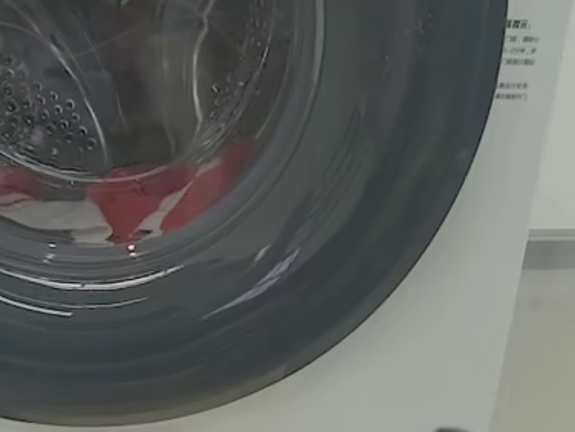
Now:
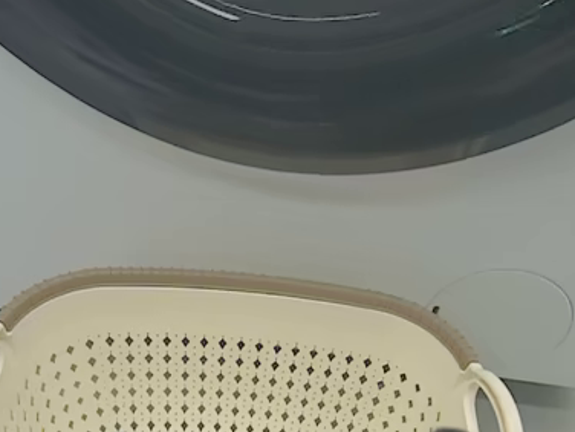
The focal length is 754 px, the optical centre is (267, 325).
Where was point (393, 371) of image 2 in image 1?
out of view
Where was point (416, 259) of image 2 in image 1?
out of view
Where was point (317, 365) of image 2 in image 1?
out of view
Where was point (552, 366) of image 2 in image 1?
out of view
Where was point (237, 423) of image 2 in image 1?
out of view
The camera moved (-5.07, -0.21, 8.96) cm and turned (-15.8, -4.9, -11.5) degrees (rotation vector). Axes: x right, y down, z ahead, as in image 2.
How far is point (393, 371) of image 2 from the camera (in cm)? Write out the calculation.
Same point in image 1: out of view, so can't triangulate
Estimated depth ~ 44.4 cm
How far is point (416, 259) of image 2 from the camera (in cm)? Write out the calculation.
Same point in image 1: out of view, so can't triangulate
Estimated depth ~ 47.2 cm
